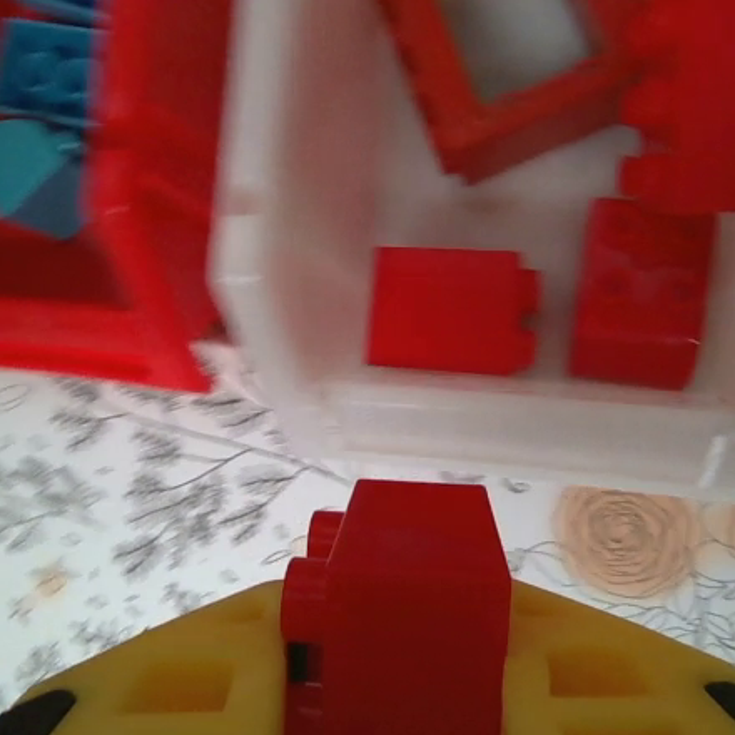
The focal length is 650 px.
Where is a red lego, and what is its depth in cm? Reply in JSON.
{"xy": [647, 264], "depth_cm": 16.6}
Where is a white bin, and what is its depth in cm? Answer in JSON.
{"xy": [331, 172], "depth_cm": 16.4}
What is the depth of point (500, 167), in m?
0.191
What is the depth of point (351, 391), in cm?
15.9
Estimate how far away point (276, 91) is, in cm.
13.5
